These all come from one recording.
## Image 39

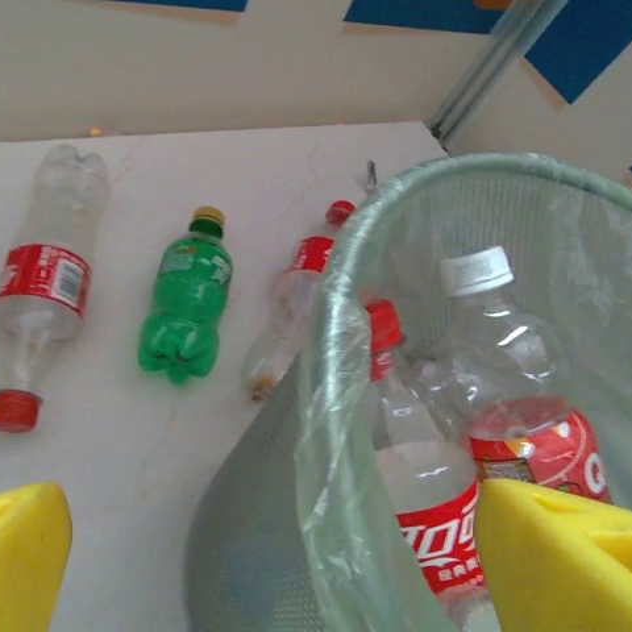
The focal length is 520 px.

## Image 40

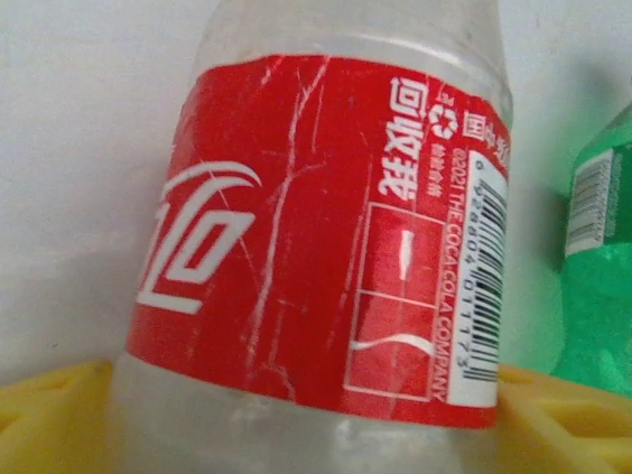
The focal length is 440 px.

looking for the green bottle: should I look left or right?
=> Right
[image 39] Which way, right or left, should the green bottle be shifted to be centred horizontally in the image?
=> Right
